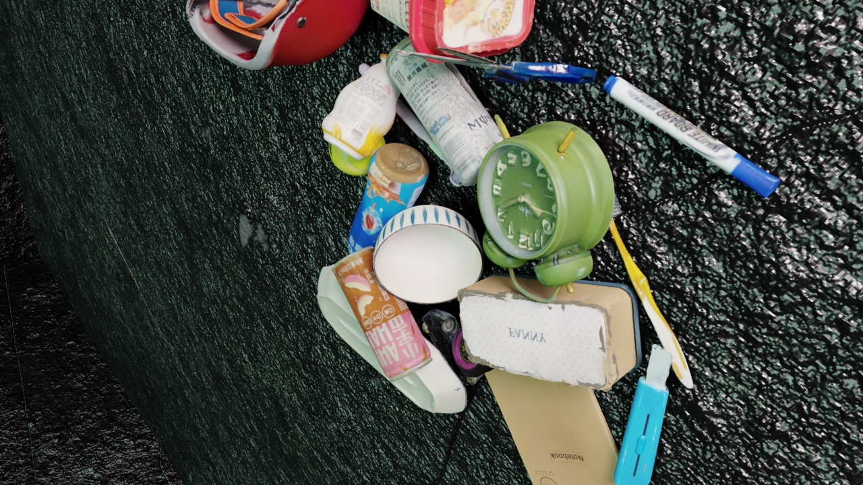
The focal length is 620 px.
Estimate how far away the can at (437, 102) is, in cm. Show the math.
Edges: (395, 45), (476, 182)
Actual size parallel to the image plane ≈ 15.3 cm
Apparent size = √((476 - 395)² + (182 - 45)²) = 159 px
Distance from the camera = focal length · actual size / apparent size = 620 · 15.3 / 159 = 59.7 cm
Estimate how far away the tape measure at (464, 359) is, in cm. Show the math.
Edges: (453, 335), (483, 374)
Actual size parallel to the image plane ≈ 5.7 cm
Apparent size = √((483 - 453)² + (374 - 335)²) = 49 px
Distance from the camera = focal length · actual size / apparent size = 620 · 5.7 / 49 = 72.1 cm
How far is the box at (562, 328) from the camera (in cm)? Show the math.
Edges: (460, 322), (639, 336)
Actual size parallel to the image plane ≈ 17.2 cm
Apparent size = √((639 - 460)² + (336 - 322)²) = 180 px
Distance from the camera = focal length · actual size / apparent size = 620 · 17.2 / 180 = 59.2 cm
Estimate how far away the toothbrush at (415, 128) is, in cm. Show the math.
Edges: (360, 63), (461, 184)
Actual size parallel to the image plane ≈ 16.9 cm
Apparent size = √((461 - 360)² + (184 - 63)²) = 158 px
Distance from the camera = focal length · actual size / apparent size = 620 · 16.9 / 158 = 66.3 cm
